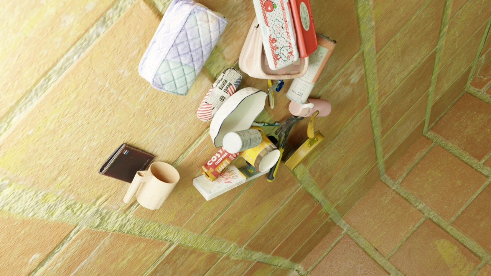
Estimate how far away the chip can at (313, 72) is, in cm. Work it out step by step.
Opposite edges: (327, 37), (293, 101)
Actual size across the view: about 22.8 cm
Apparent size = sqrt((327 - 293)^2 + (101 - 37)^2) = 72 px
Focal length: about 350 px
Distance from the camera = focal length * actual size / apparent size = 350 * 22.8 / 72 = 110.8 cm
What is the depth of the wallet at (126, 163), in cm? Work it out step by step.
Opposite edges: (98, 172), (155, 156)
Actual size across the view: about 14.6 cm
Apparent size = sqrt((155 - 98)^2 + (172 - 156)^2) = 59 px
Distance from the camera = focal length * actual size / apparent size = 350 * 14.6 / 59 = 86.6 cm
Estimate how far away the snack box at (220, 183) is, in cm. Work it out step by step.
Opposite edges: (198, 191), (240, 171)
Actual size across the view: about 14.9 cm
Apparent size = sqrt((240 - 198)^2 + (191 - 171)^2) = 47 px
Distance from the camera = focal length * actual size / apparent size = 350 * 14.9 / 47 = 111.0 cm
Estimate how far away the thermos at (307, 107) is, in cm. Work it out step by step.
Opposite edges: (288, 108), (331, 106)
Actual size across the view: about 15.2 cm
Apparent size = sqrt((331 - 288)^2 + (108 - 106)^2) = 43 px
Distance from the camera = focal length * actual size / apparent size = 350 * 15.2 / 43 = 123.7 cm
